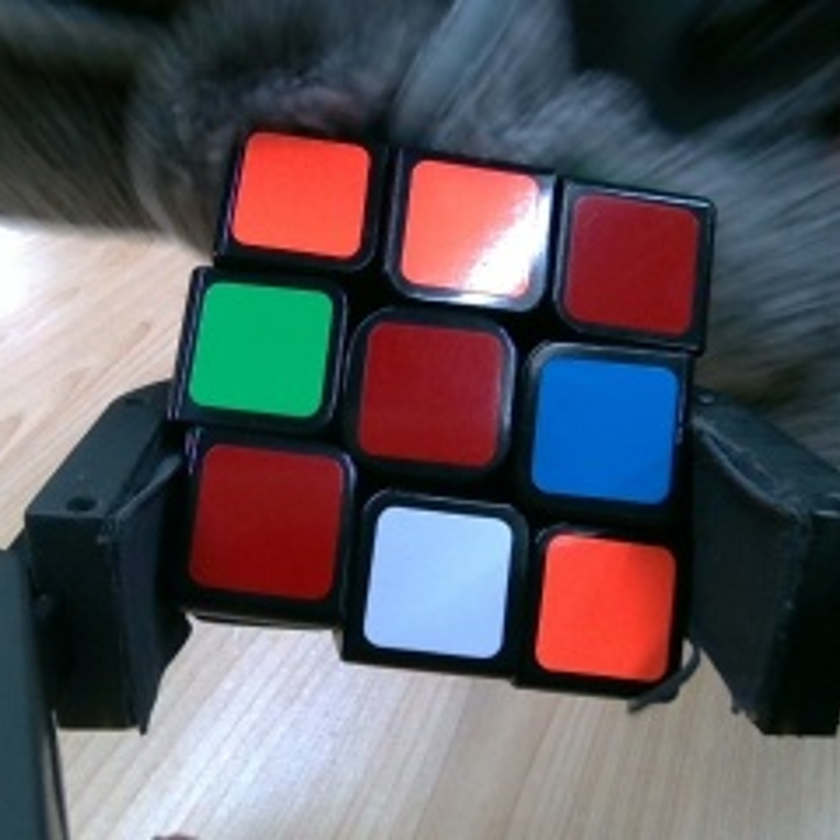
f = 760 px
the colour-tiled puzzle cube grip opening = 5.8 cm
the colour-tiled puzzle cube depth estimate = 8.6 cm
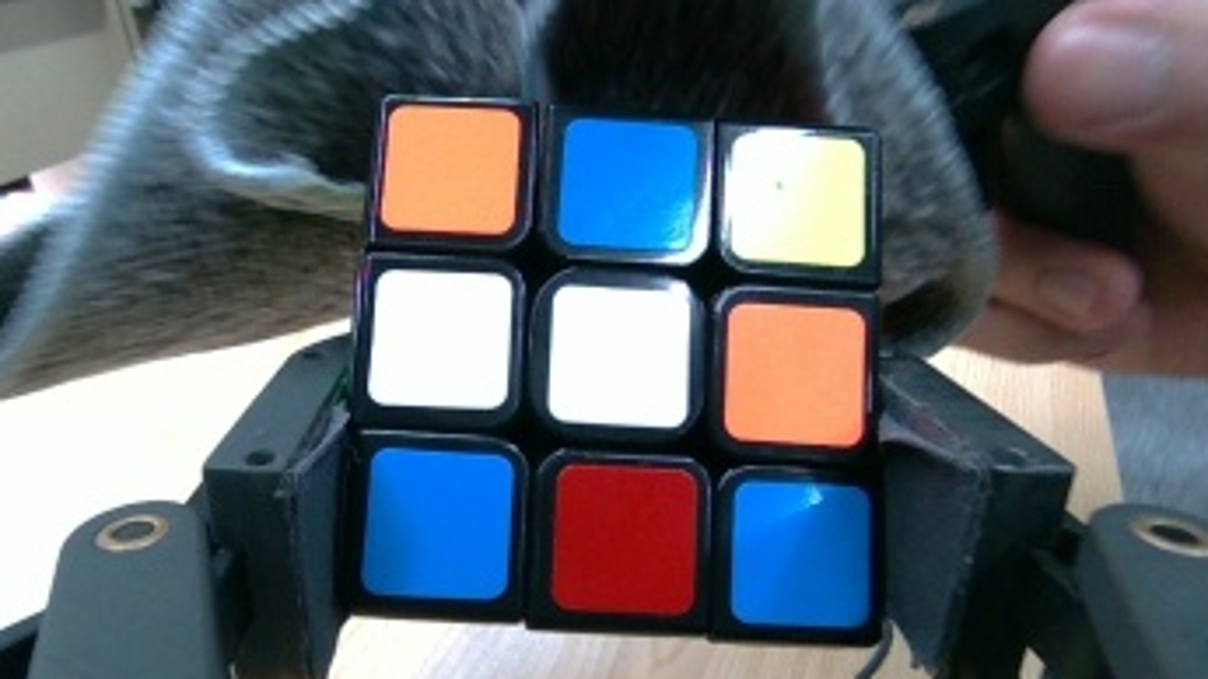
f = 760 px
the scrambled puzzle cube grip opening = 5.8 cm
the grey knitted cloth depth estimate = 11.4 cm
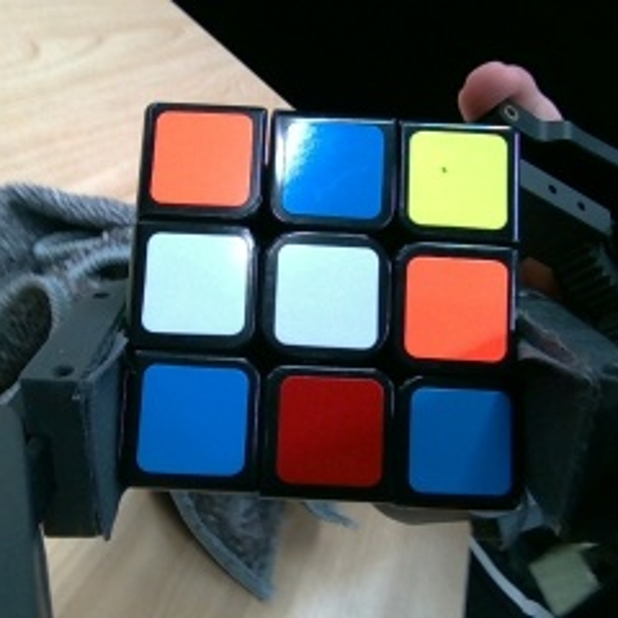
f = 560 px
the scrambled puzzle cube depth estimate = 8.7 cm
